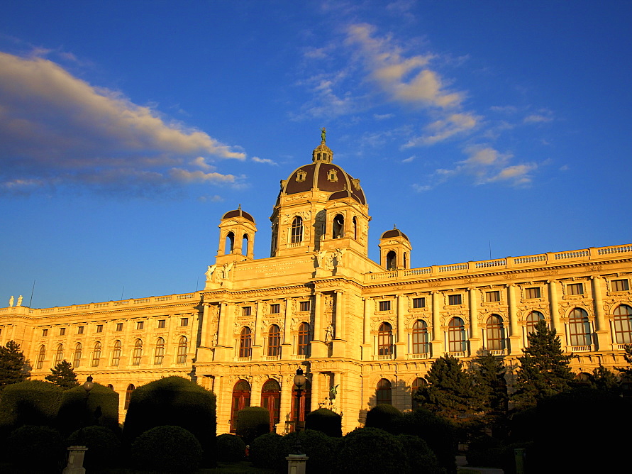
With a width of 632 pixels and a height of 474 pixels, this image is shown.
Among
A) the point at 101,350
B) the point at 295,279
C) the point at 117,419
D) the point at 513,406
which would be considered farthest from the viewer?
the point at 101,350

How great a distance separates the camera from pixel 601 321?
44.6 m

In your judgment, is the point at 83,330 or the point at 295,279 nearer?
the point at 295,279

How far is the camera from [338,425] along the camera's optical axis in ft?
126

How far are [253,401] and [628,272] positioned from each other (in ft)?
105

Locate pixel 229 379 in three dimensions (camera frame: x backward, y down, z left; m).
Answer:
(-56.65, 13.00, 7.87)

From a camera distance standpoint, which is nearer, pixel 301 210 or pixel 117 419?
pixel 117 419

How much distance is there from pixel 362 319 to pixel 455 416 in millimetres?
14917

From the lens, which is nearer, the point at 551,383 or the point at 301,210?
the point at 551,383

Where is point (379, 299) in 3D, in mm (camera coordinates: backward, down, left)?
(-54285, 5497, -5528)

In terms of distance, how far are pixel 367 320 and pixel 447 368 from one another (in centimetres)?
1264

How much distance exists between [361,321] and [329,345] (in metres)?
4.12

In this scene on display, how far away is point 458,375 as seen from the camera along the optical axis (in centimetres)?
4177

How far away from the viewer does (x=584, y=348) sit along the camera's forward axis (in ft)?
147

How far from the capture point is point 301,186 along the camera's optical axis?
65.8m

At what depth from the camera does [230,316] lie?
5862 cm

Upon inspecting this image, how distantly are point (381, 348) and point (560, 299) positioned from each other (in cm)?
1506

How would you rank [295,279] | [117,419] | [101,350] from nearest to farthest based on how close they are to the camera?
[117,419]
[295,279]
[101,350]

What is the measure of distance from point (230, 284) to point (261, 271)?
11.0 ft

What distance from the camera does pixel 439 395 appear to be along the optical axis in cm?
4124

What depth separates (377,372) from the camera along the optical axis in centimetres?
5182

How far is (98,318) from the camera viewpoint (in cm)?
6988

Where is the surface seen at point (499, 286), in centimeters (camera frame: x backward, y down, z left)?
(-4897, 391, -1456)
